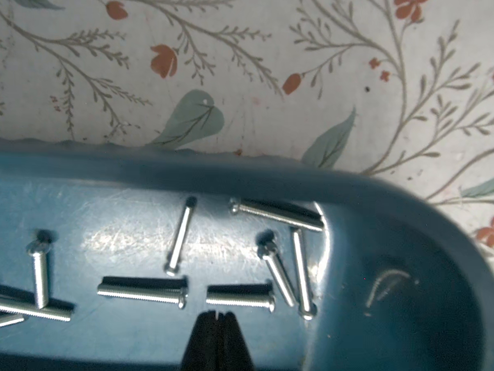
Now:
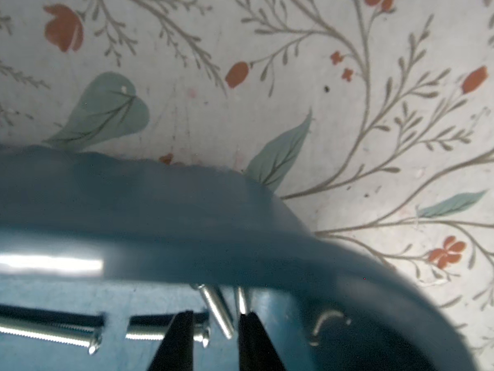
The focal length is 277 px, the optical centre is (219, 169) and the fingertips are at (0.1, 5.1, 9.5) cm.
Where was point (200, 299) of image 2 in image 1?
[266, 269]
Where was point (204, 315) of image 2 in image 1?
[269, 286]
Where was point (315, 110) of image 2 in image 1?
[358, 107]
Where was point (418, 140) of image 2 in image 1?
[455, 127]
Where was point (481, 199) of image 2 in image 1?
out of view
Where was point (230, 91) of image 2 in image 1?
[286, 96]
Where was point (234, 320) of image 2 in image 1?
[295, 289]
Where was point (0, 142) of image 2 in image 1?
[116, 144]
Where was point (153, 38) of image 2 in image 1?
[227, 62]
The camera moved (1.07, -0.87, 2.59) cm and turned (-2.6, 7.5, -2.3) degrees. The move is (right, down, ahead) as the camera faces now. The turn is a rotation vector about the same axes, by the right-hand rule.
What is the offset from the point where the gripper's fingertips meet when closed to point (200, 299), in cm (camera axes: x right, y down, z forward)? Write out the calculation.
Same point in image 1: (266, 269)
Lens distortion: small
With the camera's turn undone = (266, 269) rotated by (2.6, -7.5, 2.3) degrees = (225, 255)
Disparity in y = 255 - 299 = -44 px
Pixels from centre = 255 - 169 = 86 px
Depth = (focal length * move down - pixels from centre * move ahead) / disparity = (277 * (-0.87) - 86 * 2.59) / (-44) = (-240.99 - 222.74) / (-44) = -463.73 / (-44) = 10.5 cm
Right of the camera ≈ -0.7 cm
Down from the camera ≈ 4.6 cm
Offset = (right, down, depth) - fingertips = (-0.7, 4.6, 10.5) - (0.1, 5.1, 9.5) = (-0.8, -0.5, 1.0) cm
Between the fingers? maybe
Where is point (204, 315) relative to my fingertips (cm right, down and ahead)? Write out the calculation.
Same point in image 1: (269, 286)
Lens distortion: small
With the camera's turn undone = (269, 286) rotated by (2.6, -7.5, 2.3) degrees = (227, 271)
Disparity in y = 271 - 315 = -44 px
Pixels from centre = 271 - 169 = 102 px
Depth = (focal length * move down - pixels from centre * move ahead) / disparity = (277 * (-0.87) - 102 * 2.59) / (-44) = (-240.99 - 264.18) / (-44) = -505.17 / (-44) = 11.5 cm
Right of the camera ≈ -0.6 cm
Down from the camera ≈ 5.7 cm
Offset = (right, down, depth) - fingertips = (-0.6, 5.7, 11.5) - (0.1, 5.1, 9.5) = (-0.7, 0.6, 2.0) cm
Between the fingers? maybe
